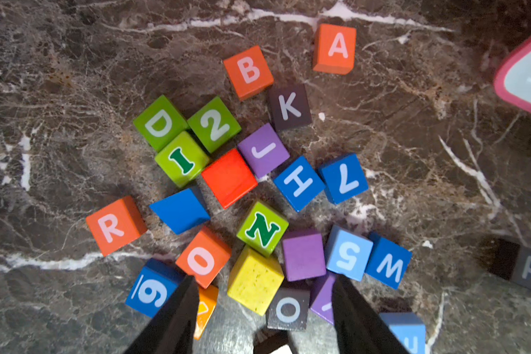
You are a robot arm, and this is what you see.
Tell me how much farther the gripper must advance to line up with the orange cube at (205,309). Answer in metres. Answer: 0.042
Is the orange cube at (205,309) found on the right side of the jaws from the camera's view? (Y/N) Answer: N
